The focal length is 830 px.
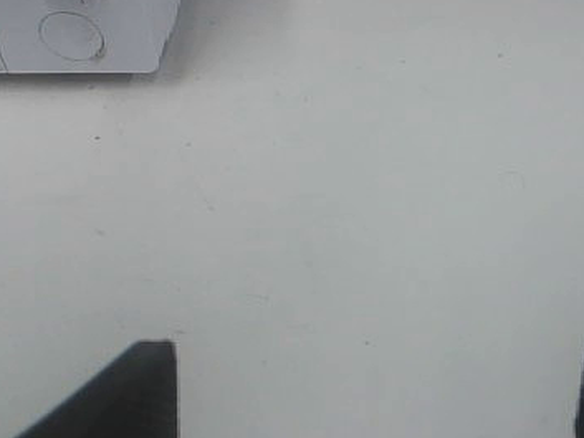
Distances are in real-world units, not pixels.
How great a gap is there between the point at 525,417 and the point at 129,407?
1.018ft

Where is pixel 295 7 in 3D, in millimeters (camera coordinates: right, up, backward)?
(2, 152, -591)

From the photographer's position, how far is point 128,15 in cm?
49.4

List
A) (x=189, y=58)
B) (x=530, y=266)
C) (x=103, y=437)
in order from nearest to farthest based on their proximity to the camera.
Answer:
(x=103, y=437), (x=530, y=266), (x=189, y=58)

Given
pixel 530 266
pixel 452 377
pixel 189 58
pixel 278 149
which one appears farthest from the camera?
pixel 189 58

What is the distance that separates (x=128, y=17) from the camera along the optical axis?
49.6 centimetres

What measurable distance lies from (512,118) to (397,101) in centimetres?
7.3

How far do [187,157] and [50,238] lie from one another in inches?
3.52

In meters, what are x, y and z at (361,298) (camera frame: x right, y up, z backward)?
(0.036, -0.041, -0.425)

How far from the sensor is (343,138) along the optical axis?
0.50 meters

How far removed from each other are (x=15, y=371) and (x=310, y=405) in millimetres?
143

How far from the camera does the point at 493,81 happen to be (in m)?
0.53

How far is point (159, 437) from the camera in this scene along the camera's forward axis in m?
0.11

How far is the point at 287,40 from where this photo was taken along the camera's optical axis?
56.8 centimetres

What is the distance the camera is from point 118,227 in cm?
47.1

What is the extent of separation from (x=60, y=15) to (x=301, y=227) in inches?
7.50

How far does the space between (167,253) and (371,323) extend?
0.388ft

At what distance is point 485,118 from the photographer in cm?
50.5

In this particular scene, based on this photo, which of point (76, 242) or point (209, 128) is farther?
point (209, 128)

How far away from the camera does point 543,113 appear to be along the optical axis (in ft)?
1.66

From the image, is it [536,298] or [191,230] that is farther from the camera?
[191,230]

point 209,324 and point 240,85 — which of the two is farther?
point 240,85

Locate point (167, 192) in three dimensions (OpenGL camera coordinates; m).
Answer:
(-0.071, 0.015, -0.484)
